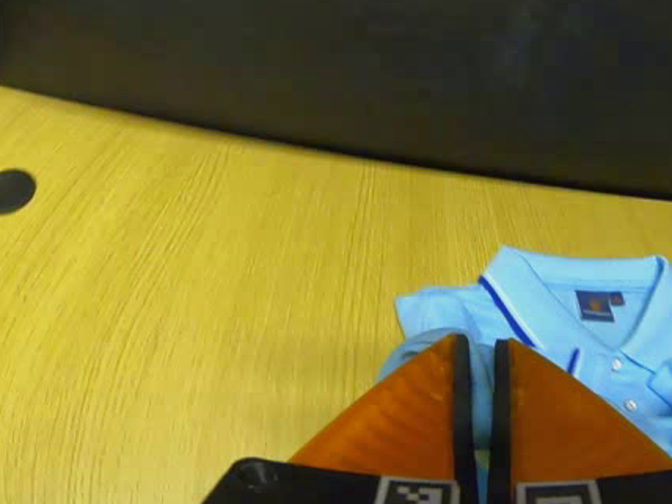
(1) Tell me the distance from the viewpoint to the spot at pixel (306, 228). (in centimetres) Digits only.
Solution: 35.1
(2) Work out whether the spot at pixel (295, 255) or the spot at pixel (157, 142) is the more distant one.
Solution: spot at pixel (157, 142)
(3) What's the z-distance of the spot at pixel (71, 7) from the camera (centimetres)? Digits only.
Solution: 30.5
(4) What's the range from the camera to the spot at pixel (501, 440) (centimetres)? Digits only.
Solution: 9.5
(5) Q: distance between the spot at pixel (335, 352) and the spot at pixel (157, 142) (centimetres)? Digits only.
Solution: 24.8
(6) Quick one: depth of the spot at pixel (335, 352) (centimetres)? Digits only.
Solution: 28.4
